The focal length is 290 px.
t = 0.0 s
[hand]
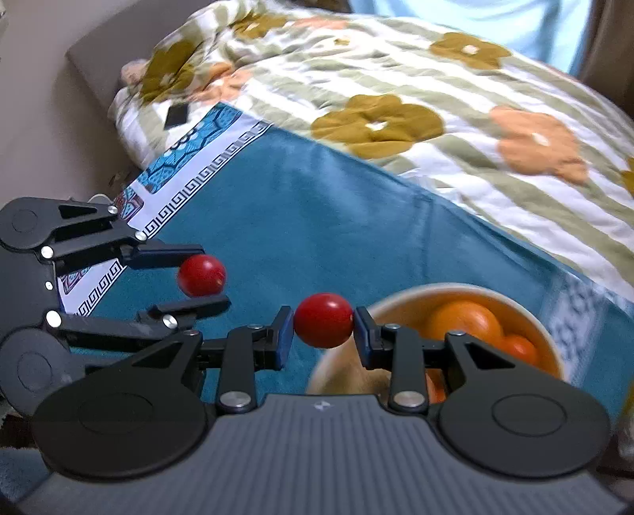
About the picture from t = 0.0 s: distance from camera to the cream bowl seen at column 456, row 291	0.20 m.
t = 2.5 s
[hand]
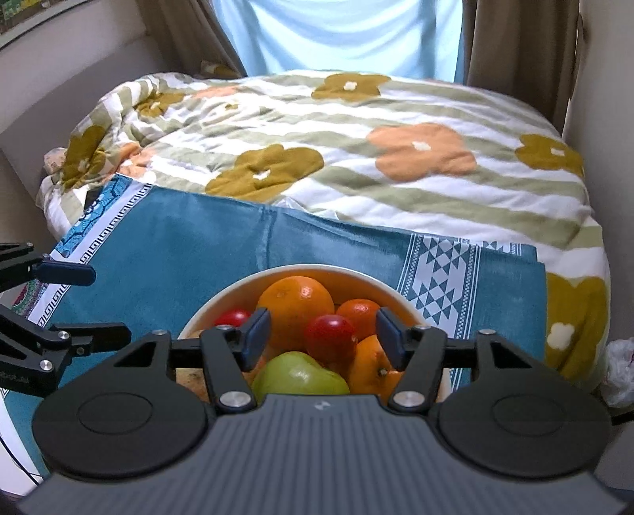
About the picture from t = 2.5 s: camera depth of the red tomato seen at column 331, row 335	0.17 m.
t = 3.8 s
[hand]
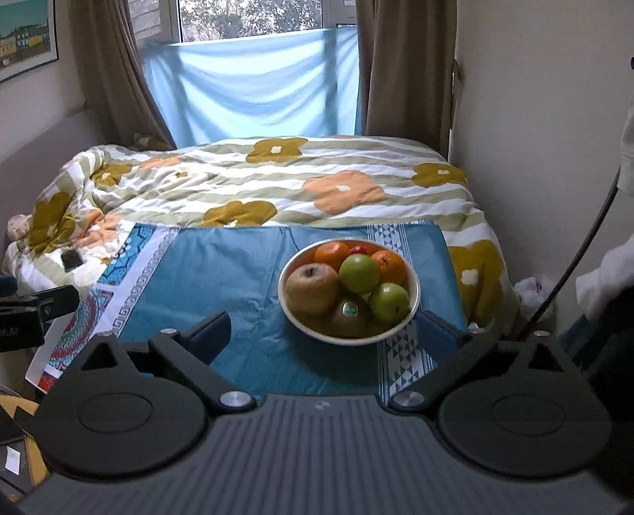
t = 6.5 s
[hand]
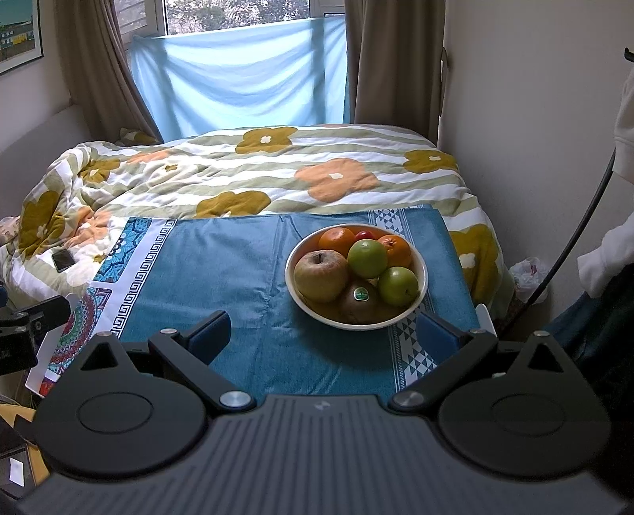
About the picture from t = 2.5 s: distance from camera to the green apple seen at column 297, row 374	0.14 m.
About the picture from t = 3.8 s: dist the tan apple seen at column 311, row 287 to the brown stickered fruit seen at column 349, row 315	0.06 m.
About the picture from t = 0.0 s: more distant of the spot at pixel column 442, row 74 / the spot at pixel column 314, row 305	The spot at pixel column 442, row 74.
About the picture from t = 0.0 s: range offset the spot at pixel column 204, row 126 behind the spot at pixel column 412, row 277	0.17 m.
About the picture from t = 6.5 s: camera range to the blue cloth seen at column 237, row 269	0.46 m.
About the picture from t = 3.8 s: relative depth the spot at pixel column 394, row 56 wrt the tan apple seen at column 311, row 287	0.87 m.
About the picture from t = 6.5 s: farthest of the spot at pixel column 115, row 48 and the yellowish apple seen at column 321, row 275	The spot at pixel column 115, row 48.
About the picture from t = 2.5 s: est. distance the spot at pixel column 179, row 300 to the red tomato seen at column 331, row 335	0.18 m.
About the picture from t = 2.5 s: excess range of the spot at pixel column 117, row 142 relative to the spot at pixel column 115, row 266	0.58 m.
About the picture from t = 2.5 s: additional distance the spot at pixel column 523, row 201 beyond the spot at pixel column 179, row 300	0.26 m.
